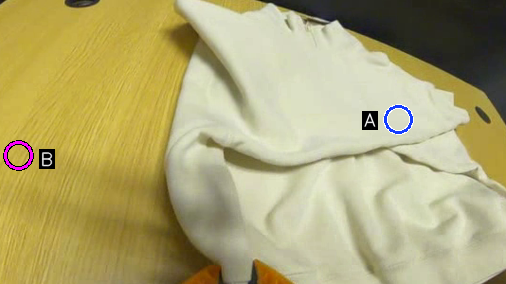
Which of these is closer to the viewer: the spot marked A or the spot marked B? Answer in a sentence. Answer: The nearer to the camera, of the spot marked A and the spot marked B, is the spot marked B.
